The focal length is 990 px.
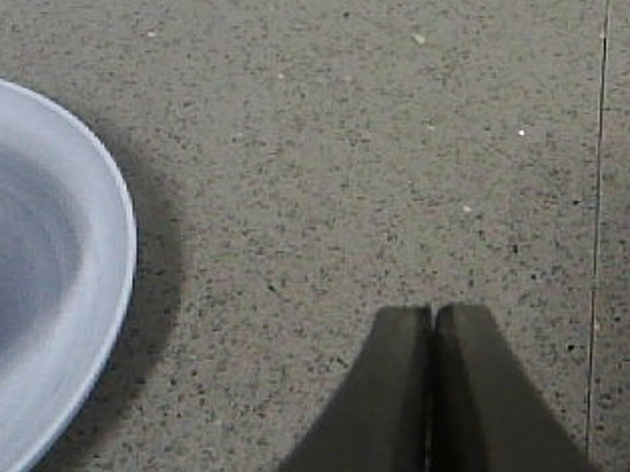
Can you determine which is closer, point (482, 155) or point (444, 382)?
point (444, 382)

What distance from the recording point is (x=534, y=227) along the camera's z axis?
403 mm

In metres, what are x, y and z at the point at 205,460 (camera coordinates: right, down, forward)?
(-0.035, 0.074, 0.345)

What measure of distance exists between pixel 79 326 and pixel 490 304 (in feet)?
0.488

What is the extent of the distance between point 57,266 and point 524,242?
18.0 centimetres

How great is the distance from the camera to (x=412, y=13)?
1.633ft

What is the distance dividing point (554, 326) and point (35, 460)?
0.183m

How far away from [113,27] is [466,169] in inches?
7.65

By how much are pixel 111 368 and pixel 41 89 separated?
0.526ft

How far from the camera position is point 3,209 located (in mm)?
409

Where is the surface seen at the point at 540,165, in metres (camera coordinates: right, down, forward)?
(0.099, -0.030, 0.425)

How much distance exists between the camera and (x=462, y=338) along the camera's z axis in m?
0.106

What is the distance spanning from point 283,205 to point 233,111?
0.063m

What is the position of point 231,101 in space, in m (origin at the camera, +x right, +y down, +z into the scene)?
(-0.038, -0.062, 0.459)

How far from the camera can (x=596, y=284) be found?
0.383 meters

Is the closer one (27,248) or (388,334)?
(388,334)

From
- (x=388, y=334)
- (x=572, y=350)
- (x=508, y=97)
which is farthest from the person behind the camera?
(x=508, y=97)

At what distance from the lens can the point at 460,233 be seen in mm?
402

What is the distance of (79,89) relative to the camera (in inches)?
18.43

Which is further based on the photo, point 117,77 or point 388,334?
point 117,77

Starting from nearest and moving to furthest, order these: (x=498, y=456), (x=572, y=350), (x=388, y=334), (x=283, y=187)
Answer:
(x=498, y=456) < (x=388, y=334) < (x=572, y=350) < (x=283, y=187)

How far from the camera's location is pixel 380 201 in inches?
16.34

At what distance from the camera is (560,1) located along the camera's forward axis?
19.70 inches
